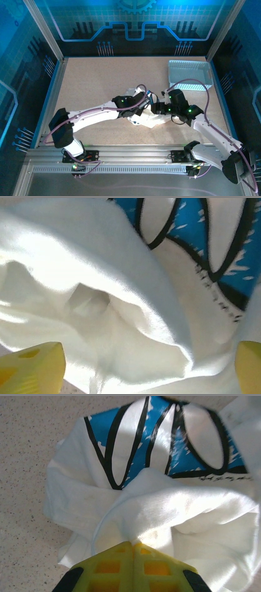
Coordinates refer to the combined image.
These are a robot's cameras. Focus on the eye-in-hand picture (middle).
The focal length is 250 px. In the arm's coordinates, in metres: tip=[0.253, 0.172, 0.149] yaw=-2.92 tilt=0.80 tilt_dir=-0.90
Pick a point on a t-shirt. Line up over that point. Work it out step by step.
T-shirt: at (101, 298)
Where the gripper would land: (186, 344)
Gap right in the image: about -0.067 m
Gap up in the image: about 0.030 m
Image right, in the arm's axes = (cos(yaw), sin(yaw)) = (cos(-2.92), sin(-2.92)) = (-0.976, -0.220)
Image up, in the arm's axes = (-sin(yaw), cos(yaw)) = (0.220, -0.976)
Move = gap right * image right + gap up * image up = -0.067 * (-0.976, -0.220) + 0.030 * (0.220, -0.976) = (0.072, -0.015) m
Target = tip + move = (0.253, 0.172) + (0.072, -0.015) = (0.325, 0.157) m
Distance to move = sqrt(0.072^2 + (-0.015)^2) = 0.074 m
Lined up already (within 0.02 m)? 0.074 >= 0.02, so no
